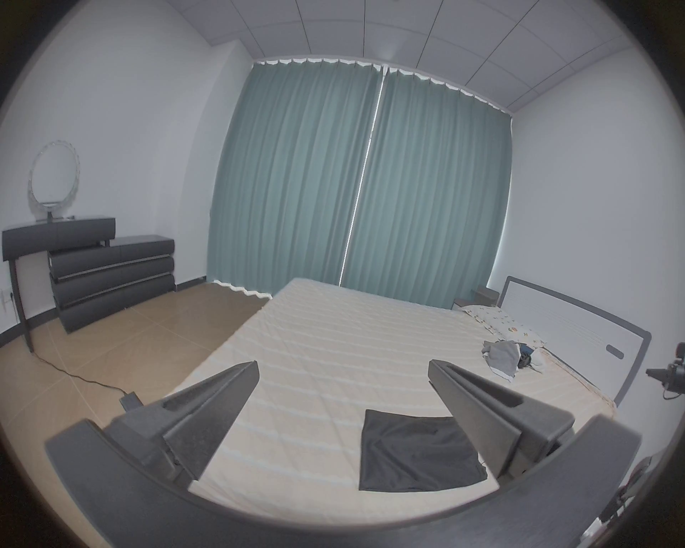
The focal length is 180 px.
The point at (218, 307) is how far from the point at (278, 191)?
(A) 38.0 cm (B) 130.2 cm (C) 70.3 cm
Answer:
(B) 130.2 cm
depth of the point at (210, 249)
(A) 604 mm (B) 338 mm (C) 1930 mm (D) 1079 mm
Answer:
(C) 1930 mm
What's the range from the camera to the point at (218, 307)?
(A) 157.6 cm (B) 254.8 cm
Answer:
(A) 157.6 cm
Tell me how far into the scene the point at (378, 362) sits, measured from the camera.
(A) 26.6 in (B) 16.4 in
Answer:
(A) 26.6 in
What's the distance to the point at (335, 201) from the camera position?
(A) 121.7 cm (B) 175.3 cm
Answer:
(B) 175.3 cm
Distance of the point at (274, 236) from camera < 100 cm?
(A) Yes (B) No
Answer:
(B) No
